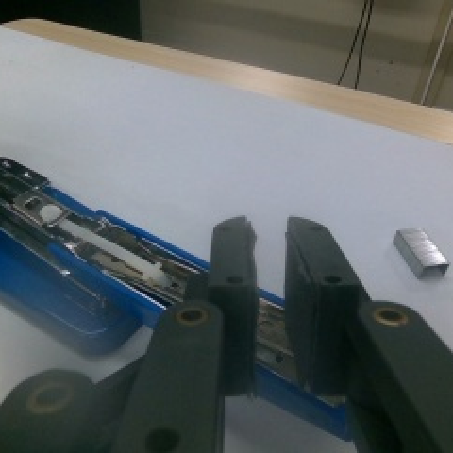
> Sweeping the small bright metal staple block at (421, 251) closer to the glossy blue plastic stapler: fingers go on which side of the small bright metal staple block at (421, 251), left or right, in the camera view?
Right
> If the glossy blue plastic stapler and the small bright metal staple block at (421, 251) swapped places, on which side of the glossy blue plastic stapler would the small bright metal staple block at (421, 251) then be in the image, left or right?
Left
